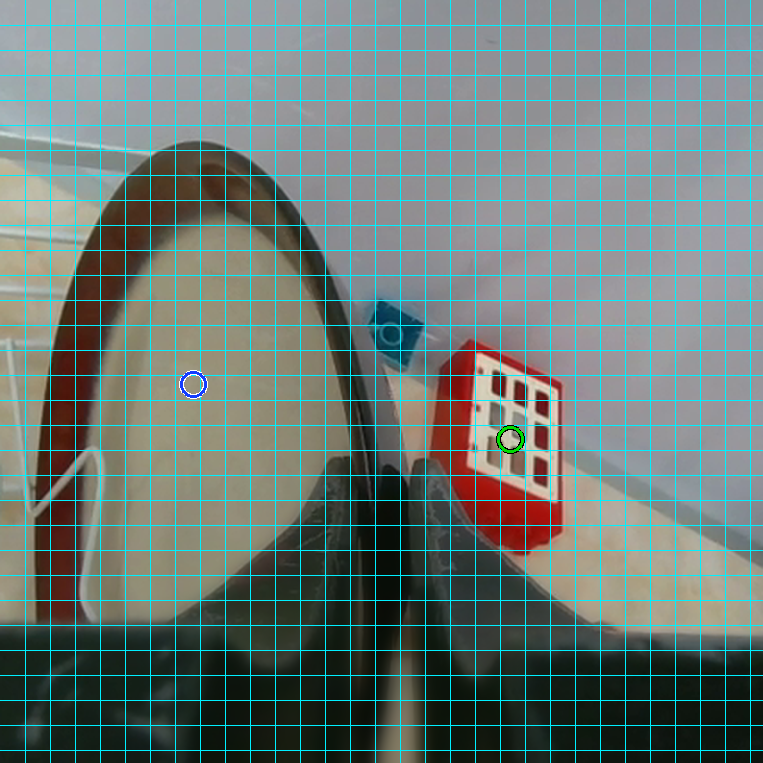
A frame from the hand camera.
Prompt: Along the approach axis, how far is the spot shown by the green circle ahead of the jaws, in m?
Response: 0.151 metres

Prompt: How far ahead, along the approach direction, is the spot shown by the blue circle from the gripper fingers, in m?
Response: 0.065 metres

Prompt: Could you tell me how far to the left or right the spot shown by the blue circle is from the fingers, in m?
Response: 0.061 metres left

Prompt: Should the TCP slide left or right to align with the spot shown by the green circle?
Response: Right

